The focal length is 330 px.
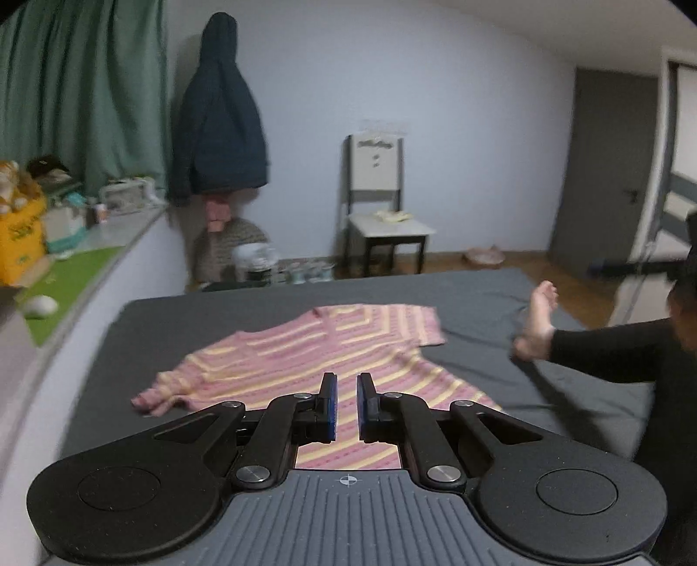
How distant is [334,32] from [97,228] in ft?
5.510

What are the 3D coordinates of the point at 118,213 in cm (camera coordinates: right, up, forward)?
(-102.5, 41.1, 117.8)

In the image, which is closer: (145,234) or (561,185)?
(145,234)

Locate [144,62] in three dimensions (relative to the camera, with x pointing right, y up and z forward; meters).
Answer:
(-0.862, 1.038, 0.910)

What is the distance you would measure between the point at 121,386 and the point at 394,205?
1.922 m

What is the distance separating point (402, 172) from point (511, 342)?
1531mm

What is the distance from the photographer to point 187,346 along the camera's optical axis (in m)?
0.703

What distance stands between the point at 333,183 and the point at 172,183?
1.006 m

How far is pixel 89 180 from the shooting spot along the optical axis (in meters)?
1.102

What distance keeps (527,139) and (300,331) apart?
8.152ft

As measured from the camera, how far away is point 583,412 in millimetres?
587

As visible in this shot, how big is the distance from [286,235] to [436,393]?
5.513 ft

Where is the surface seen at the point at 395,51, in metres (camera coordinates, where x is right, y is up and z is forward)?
(0.309, 1.604, 1.613)

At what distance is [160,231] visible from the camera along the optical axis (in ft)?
4.306

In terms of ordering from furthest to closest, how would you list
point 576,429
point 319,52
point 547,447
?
point 319,52, point 576,429, point 547,447

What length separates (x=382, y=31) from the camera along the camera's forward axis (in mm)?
1522

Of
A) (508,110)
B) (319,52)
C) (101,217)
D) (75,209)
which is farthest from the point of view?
(508,110)

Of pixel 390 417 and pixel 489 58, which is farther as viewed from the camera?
pixel 489 58

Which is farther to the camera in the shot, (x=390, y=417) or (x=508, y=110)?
(x=508, y=110)

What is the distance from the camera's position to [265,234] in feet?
6.657

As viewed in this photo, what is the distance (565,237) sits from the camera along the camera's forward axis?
2.478 m

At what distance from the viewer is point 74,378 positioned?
54.3 centimetres

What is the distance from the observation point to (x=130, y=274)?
0.966 meters
